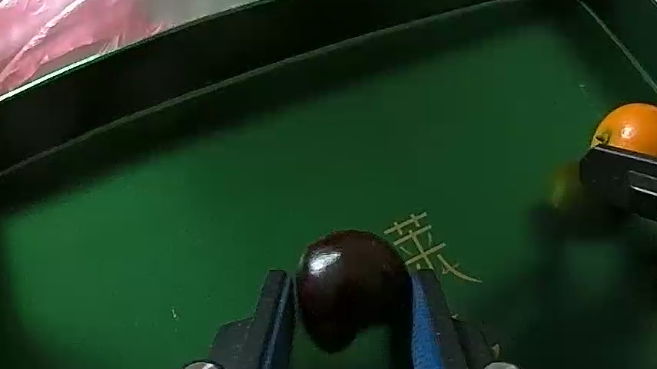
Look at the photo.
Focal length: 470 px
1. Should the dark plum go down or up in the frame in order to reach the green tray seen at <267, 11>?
Up.
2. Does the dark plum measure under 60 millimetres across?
Yes.
